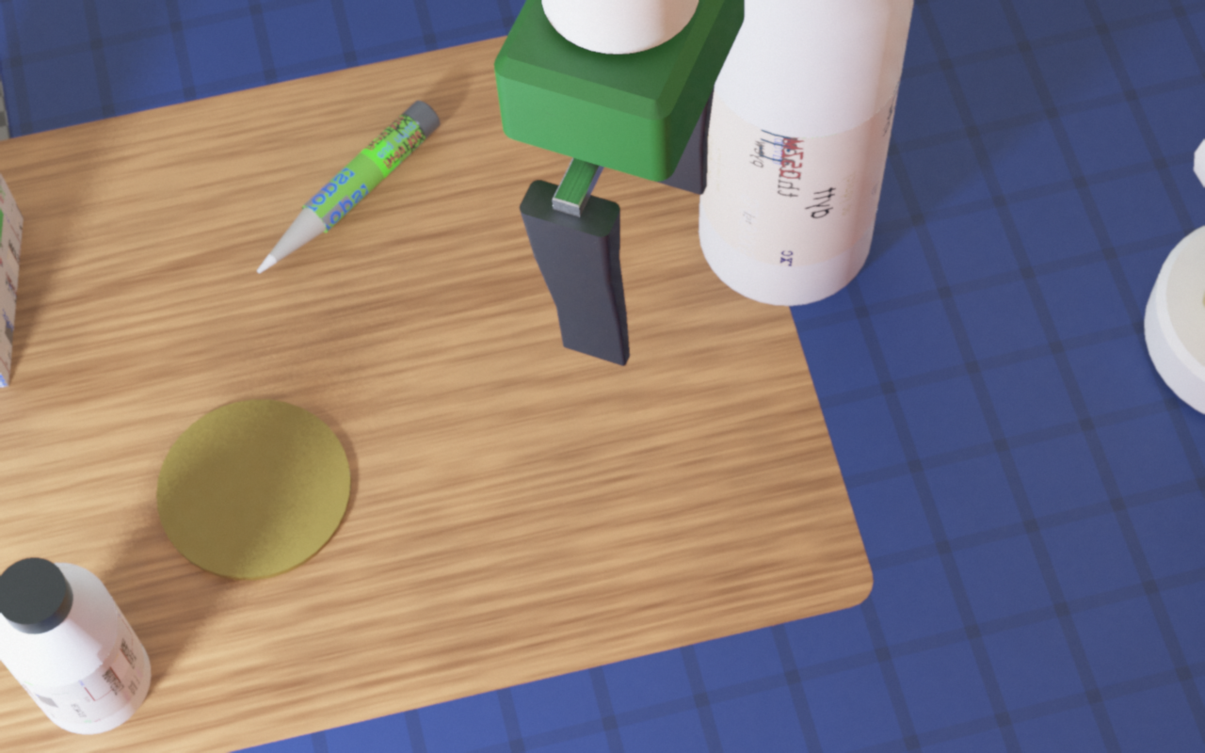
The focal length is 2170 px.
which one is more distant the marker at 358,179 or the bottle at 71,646 The marker
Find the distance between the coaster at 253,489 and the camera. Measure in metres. 1.046 meters
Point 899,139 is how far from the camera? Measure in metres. 1.131 meters
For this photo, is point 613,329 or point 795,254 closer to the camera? Point 613,329
